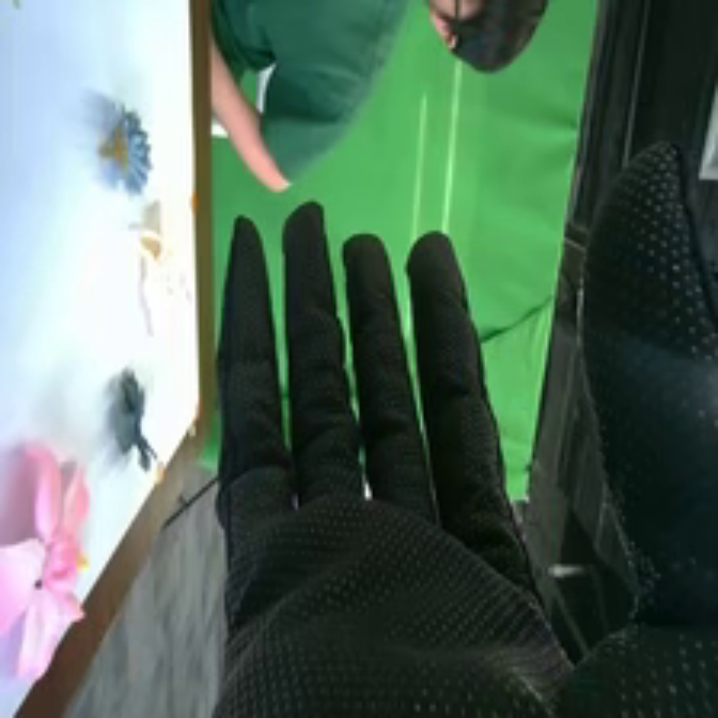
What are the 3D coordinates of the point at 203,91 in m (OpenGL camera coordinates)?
(-0.177, 0.167, -0.402)

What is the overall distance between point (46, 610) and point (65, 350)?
8.2 centimetres

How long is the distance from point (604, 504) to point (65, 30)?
2.805 metres

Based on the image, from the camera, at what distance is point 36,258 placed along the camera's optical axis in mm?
194

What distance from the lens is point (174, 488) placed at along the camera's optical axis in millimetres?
365

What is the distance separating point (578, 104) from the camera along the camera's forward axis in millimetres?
1299

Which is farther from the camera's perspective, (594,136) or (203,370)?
(594,136)

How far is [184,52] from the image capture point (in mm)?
353

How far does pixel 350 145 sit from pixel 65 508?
1205mm

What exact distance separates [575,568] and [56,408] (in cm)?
302.0

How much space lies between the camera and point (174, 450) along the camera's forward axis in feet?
1.183

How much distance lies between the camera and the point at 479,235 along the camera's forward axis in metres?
1.390

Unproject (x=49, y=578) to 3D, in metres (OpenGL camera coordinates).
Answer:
(-0.165, -0.066, -0.189)

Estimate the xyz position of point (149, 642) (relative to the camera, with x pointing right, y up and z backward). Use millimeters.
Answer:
(-989, -746, -1663)

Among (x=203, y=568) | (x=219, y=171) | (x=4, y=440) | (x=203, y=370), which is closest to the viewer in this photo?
(x=4, y=440)

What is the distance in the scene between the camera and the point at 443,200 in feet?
4.442

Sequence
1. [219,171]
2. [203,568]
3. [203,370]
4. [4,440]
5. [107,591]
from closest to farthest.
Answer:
[4,440], [107,591], [203,370], [219,171], [203,568]

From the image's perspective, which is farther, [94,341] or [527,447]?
[527,447]

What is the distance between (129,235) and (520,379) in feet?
5.022

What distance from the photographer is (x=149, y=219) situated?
11.77 inches

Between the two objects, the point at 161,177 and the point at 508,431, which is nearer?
the point at 161,177

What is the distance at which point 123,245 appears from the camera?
0.874 feet

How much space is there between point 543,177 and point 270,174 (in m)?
1.035
